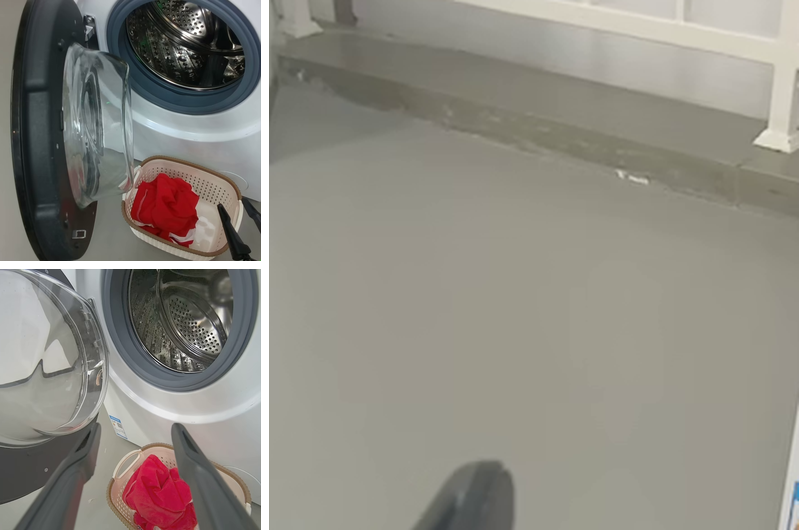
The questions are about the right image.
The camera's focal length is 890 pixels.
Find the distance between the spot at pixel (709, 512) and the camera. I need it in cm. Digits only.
84.1
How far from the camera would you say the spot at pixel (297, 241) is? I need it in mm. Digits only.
1423
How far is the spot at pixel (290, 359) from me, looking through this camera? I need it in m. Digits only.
1.122
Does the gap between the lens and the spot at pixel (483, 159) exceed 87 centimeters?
Yes.
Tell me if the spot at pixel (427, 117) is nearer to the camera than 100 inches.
Yes.
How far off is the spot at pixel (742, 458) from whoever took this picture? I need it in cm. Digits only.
91.1
